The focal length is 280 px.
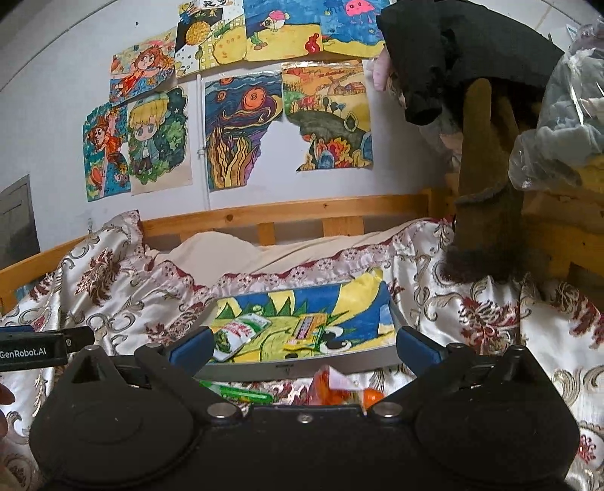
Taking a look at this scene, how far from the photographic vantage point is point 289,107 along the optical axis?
788 millimetres

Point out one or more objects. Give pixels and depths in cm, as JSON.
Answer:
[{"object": "tray", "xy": [302, 368], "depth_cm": 35.2}]

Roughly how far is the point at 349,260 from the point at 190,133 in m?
0.657

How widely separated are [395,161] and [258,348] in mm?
695

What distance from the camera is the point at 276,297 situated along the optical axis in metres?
0.596

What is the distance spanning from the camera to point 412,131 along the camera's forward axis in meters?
0.791

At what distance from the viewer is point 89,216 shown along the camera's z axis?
896 mm

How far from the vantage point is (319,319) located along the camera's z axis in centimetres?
48.3

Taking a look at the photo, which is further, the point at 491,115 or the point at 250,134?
the point at 250,134

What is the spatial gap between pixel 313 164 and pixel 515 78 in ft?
2.076

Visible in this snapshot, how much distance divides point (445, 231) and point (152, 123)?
0.970 meters

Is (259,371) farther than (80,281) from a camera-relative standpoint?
No

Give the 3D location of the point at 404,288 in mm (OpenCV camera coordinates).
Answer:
(198, 54, 540)

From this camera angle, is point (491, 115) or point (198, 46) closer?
point (491, 115)

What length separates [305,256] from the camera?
29.42 inches

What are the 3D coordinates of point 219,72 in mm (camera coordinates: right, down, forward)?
(-283, -623, 750)

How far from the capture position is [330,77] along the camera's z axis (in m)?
0.754

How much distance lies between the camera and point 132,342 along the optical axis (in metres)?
0.439
